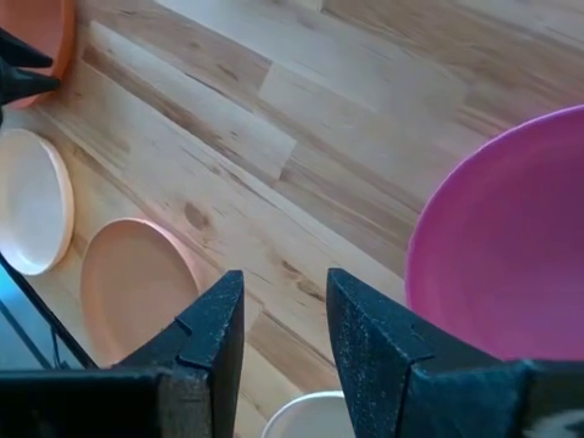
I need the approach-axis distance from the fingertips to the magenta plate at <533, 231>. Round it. 12 centimeters
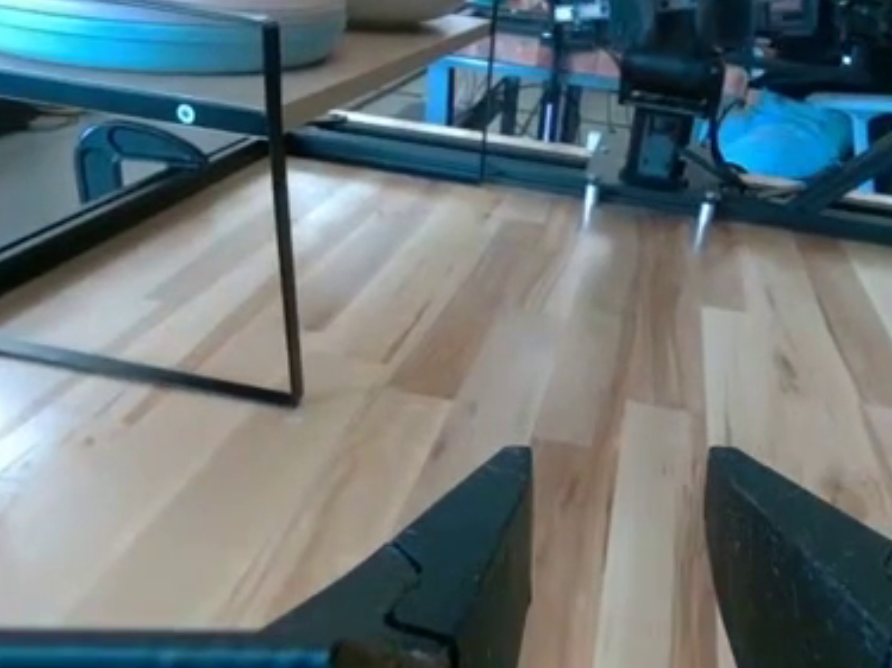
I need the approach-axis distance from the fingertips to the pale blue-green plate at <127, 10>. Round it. 24 centimeters
